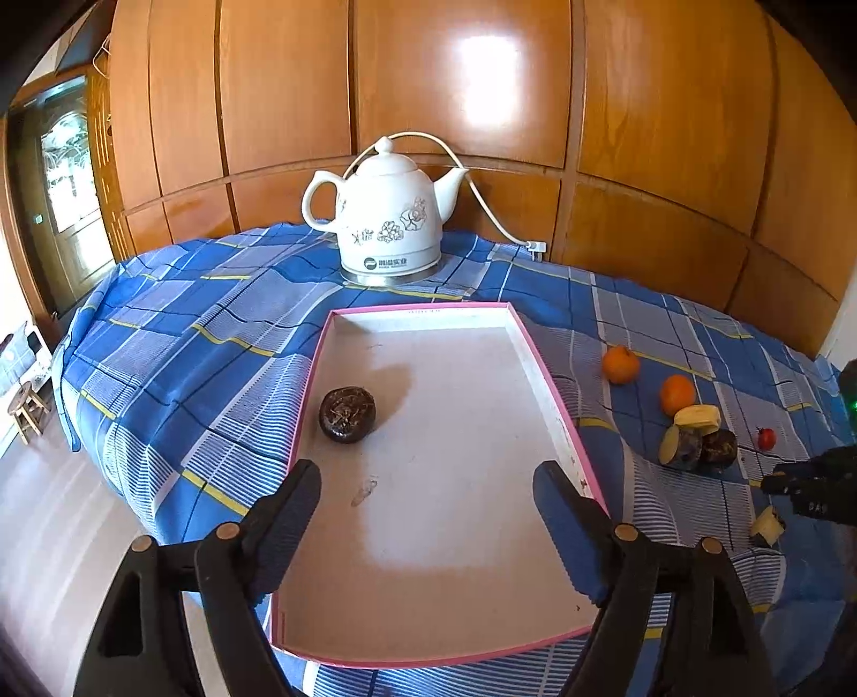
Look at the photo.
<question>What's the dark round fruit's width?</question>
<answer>approx. 1.7 in</answer>
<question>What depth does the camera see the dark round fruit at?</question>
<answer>approx. 9.0 in</answer>
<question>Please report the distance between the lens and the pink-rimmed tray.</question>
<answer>approx. 9.4 in</answer>
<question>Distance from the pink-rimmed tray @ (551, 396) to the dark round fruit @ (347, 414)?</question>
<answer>approx. 6.0 in</answer>
